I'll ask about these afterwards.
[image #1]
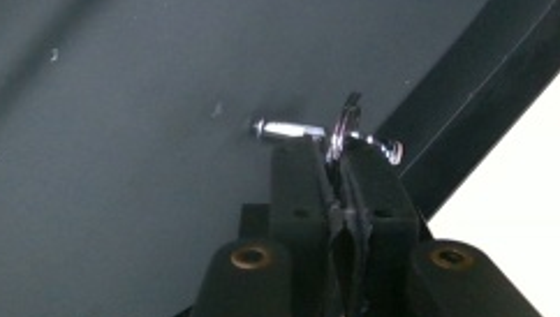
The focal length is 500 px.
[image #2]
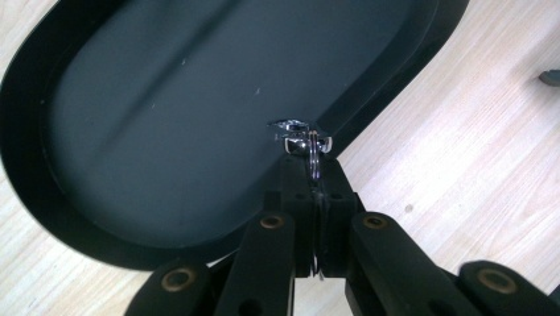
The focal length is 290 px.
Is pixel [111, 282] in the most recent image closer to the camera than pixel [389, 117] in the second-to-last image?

No

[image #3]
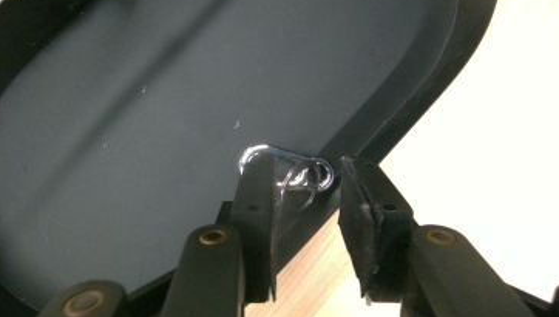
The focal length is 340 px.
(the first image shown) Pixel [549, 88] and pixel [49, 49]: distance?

Approximately 15.4 centimetres

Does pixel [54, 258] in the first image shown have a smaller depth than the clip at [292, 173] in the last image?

Yes

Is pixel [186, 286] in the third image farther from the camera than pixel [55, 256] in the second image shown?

No

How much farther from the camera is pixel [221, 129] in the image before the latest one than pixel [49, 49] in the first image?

4.3 centimetres

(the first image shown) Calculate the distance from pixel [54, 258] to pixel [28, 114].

Approximately 4.3 centimetres

